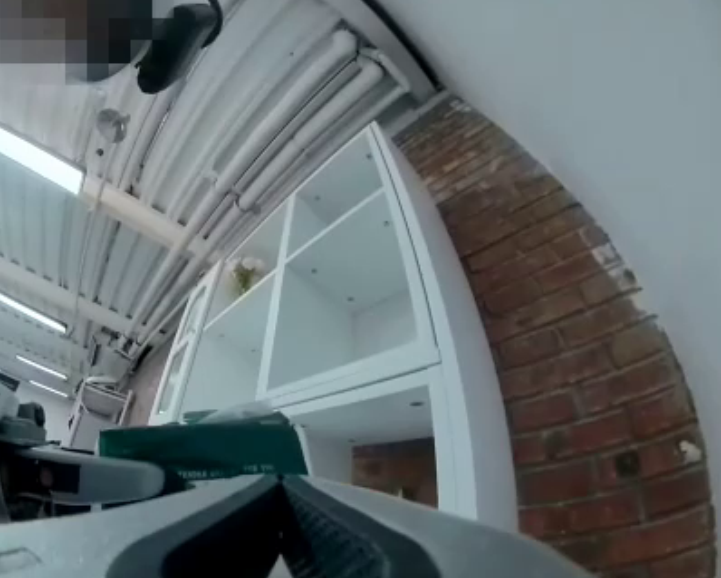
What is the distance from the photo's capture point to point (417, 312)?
0.984 ft

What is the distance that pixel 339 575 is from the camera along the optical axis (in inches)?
2.20

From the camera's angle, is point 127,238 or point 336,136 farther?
point 127,238

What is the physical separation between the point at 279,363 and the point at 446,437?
12.22 inches

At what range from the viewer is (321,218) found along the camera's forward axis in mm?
821

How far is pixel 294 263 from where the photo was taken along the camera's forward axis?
577 millimetres

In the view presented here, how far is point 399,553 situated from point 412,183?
0.587m

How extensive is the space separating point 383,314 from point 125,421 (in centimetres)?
346.0

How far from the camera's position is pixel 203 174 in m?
1.593

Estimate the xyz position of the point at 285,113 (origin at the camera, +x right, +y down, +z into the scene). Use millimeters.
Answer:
(-289, -792, 1110)

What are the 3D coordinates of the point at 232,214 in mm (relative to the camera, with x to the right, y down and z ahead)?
(-715, -454, 1462)

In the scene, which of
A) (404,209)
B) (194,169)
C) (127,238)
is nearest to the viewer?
(404,209)

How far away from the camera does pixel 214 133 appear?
4.705ft

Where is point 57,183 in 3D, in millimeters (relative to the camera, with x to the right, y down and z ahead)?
(-1763, -767, 1001)

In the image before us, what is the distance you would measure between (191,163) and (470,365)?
197.2 centimetres

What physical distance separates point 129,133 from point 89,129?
30.1 cm

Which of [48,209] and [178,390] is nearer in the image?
[178,390]

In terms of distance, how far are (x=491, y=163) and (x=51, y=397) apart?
6.601m

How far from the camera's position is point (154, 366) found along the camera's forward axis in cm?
235.5

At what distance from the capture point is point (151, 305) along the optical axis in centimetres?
201.1

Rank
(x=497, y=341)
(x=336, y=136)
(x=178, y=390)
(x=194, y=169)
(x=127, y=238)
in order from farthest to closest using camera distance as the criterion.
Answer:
(x=127, y=238), (x=194, y=169), (x=336, y=136), (x=178, y=390), (x=497, y=341)

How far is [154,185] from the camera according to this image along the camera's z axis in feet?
5.179

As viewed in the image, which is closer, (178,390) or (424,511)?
(424,511)
